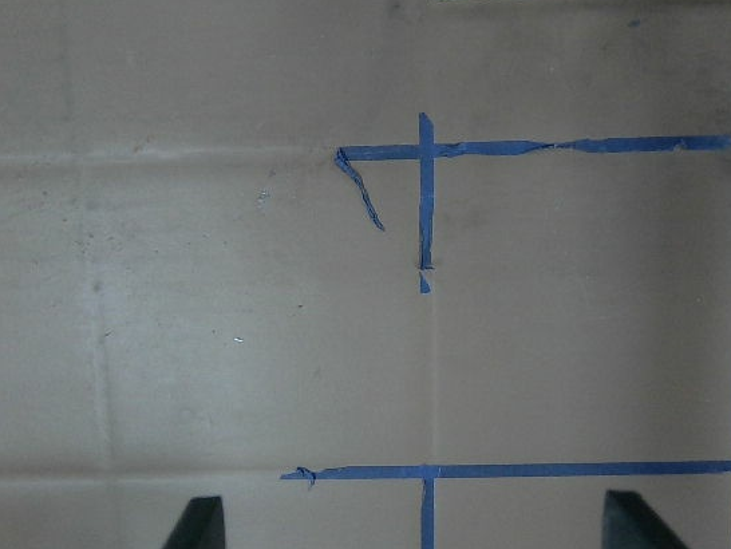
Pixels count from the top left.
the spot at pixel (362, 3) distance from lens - 43 centimetres.
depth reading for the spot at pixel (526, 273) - 45 centimetres.
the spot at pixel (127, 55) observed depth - 44 centimetres.
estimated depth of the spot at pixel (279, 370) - 46 centimetres.
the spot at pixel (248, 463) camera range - 47 centimetres.
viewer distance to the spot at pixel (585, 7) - 43 centimetres.
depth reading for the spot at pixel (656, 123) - 44 centimetres.
